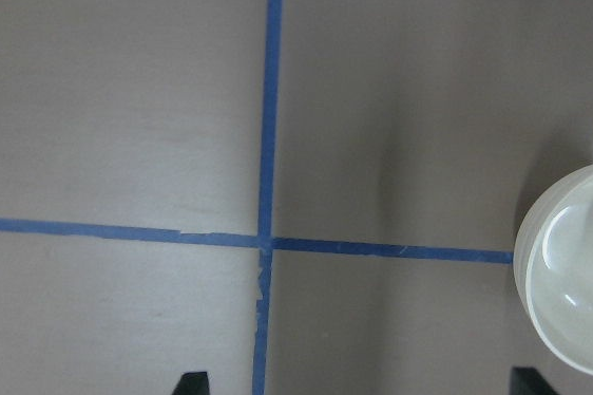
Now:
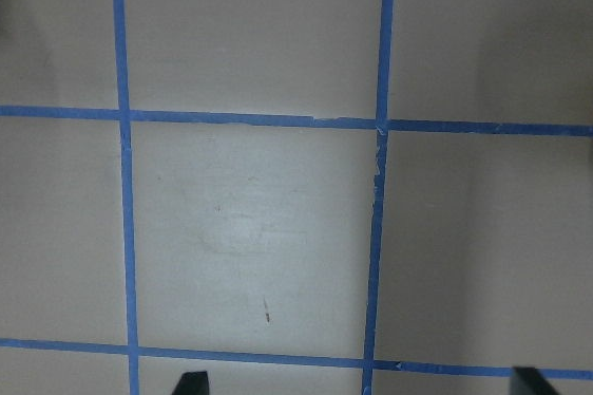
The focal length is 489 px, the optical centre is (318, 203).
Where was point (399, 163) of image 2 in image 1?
[286, 287]
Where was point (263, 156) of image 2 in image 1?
[117, 275]
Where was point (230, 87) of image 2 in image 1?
[73, 190]
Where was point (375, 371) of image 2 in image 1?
out of view
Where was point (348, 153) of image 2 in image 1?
[224, 274]
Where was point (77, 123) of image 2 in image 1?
out of view
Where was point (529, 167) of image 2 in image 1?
[437, 295]
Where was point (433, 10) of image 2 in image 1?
[327, 112]
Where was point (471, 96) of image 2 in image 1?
[371, 214]
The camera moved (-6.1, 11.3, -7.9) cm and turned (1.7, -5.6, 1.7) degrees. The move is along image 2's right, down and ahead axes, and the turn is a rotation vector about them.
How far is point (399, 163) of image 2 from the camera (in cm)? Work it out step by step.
Match in image 1: (286, 287)
Lens distortion: small
With the camera's turn undone = (286, 287) rotated by (-1.7, 5.6, -1.7) degrees = (337, 302)
Parallax in y = 302 - 163 = 139 px
Pixels from centre = 302 - 203 = 99 px
Depth = (focal length × move down - pixels from centre × move ahead) / parallax = (489 × 11.3 - 99 × (-7.9)) / 139 = (5525.7 - (-782.1)) / 139 = 6307.8 / 139 = 45.4 cm
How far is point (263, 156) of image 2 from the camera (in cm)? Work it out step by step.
Match in image 1: (117, 275)
Lens distortion: small
With the camera's turn undone = (117, 275) rotated by (-1.7, 5.6, -1.7) degrees = (172, 292)
Parallax in y = 292 - 156 = 136 px
Pixels from centre = 292 - 203 = 89 px
Depth = (focal length × move down - pixels from centre × move ahead) / parallax = (489 × 11.3 - 89 × (-7.9)) / 136 = (5525.7 - (-703.1)) / 136 = 6228.8 / 136 = 45.8 cm
